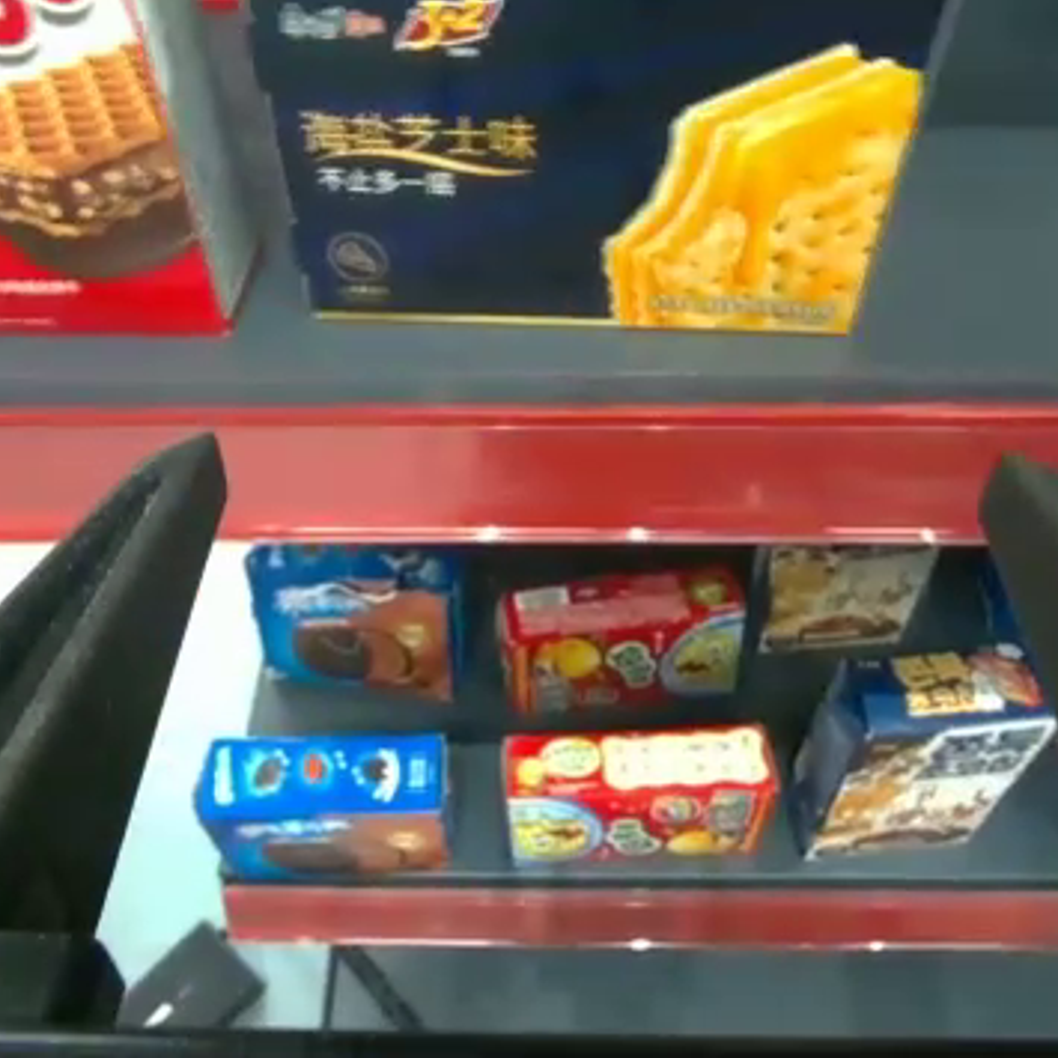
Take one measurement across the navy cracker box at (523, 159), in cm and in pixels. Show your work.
Physical span ≈ 15.3 cm
Edges: (284, 159), (901, 159)
Span in the image = 901 - 284 = 617 px
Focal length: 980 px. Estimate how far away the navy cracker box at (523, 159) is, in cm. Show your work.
Depth = focal length · physical span / span in the image = 980 · 15.3 / 617 = 24.3 cm
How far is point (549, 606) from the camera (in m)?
0.603
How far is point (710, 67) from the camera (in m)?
0.222
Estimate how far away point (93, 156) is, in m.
0.243
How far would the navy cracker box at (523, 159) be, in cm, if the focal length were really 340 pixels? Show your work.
Depth = focal length · physical span / span in the image = 340 · 15.3 / 617 = 8.4 cm
